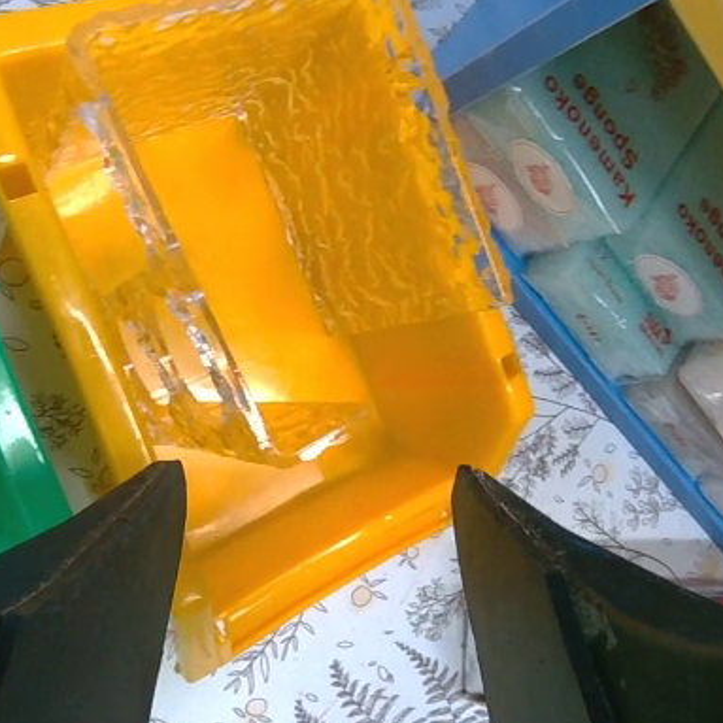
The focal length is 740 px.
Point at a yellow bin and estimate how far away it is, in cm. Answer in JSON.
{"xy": [223, 167], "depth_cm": 26.0}
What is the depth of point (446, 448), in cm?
25.7
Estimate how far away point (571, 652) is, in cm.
8.0
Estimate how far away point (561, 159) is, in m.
0.25
